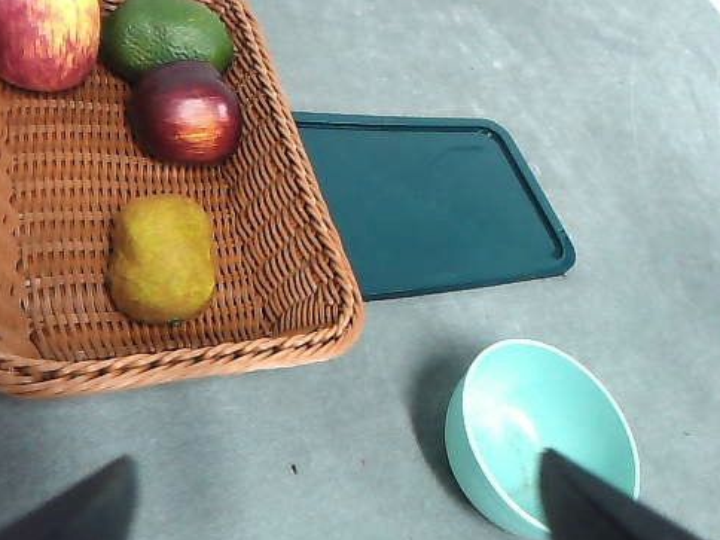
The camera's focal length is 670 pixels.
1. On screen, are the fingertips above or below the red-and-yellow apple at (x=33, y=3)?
below
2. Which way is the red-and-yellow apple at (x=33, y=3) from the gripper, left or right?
left
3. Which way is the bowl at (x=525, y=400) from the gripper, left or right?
right
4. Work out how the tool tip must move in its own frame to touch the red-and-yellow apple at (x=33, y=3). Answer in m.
left: 0.164 m, up: 0.097 m and forward: 0.291 m
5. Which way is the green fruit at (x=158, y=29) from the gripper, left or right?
left
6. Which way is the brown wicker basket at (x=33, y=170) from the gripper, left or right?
left
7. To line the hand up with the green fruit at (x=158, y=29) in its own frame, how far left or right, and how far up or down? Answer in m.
left: 0.111 m and up: 0.086 m
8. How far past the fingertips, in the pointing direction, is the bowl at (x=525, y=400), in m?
0.303 m
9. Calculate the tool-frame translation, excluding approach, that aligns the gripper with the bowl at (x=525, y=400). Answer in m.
right: 0.125 m and down: 0.148 m
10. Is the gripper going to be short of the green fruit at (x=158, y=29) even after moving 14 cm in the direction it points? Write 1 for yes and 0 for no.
1
